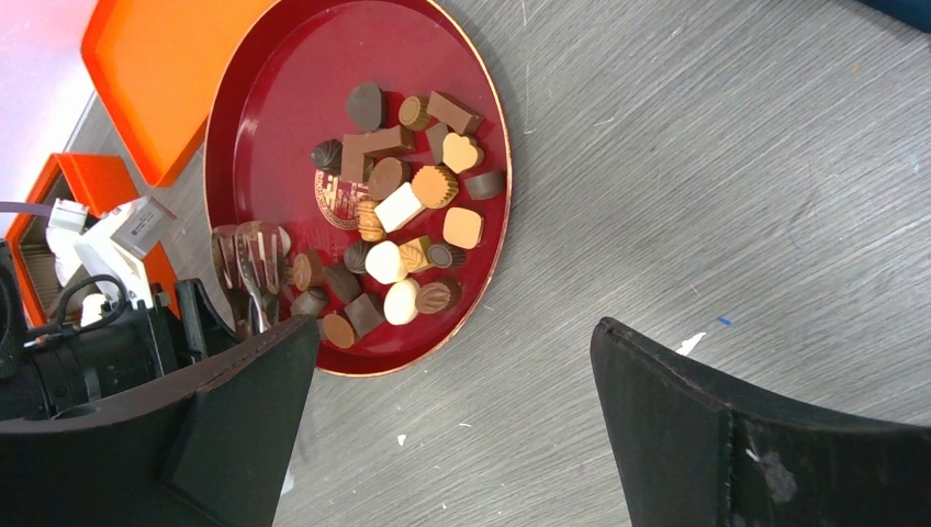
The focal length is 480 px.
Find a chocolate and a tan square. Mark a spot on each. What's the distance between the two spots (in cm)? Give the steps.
Chocolate: at (486, 186), depth ≈ 30.9 cm
Tan square: at (463, 224), depth ≈ 32.8 cm
Gap across the image ≈ 2.7 cm
Depth gap = 32.8 − 30.9 = 1.9 cm
Distance = √(gap across the image² + depth gap²) = √(2.7² + 1.9²) = 3.3 cm
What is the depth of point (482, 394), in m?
0.354
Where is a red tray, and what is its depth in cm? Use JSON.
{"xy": [321, 46], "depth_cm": 38.3}
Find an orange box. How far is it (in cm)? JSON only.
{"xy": [86, 178], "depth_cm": 49.0}
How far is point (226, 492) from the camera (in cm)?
9.3
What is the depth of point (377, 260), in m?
0.357
